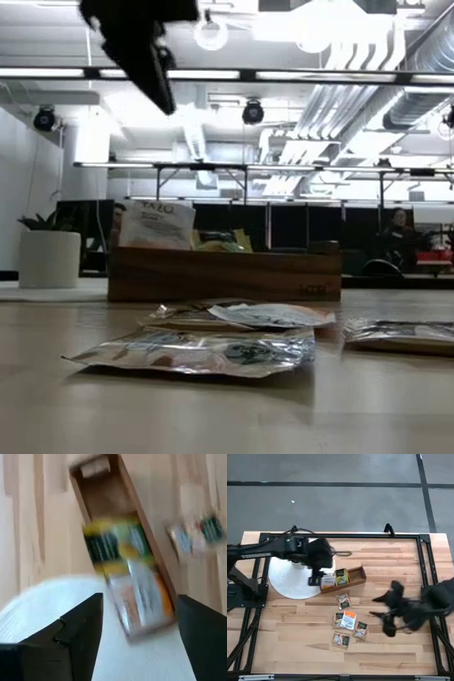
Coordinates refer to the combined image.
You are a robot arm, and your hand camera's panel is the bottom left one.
Question: Out of the orange-and-white sachet at (139,596) and the green-and-yellow sachet at (111,542), which is closer to the end effector? Return JSON.
Answer: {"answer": "orange-and-white sachet"}

